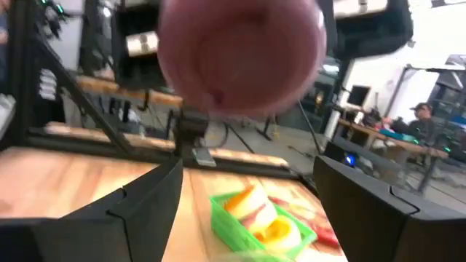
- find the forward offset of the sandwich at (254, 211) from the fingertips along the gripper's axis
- 20.7 cm
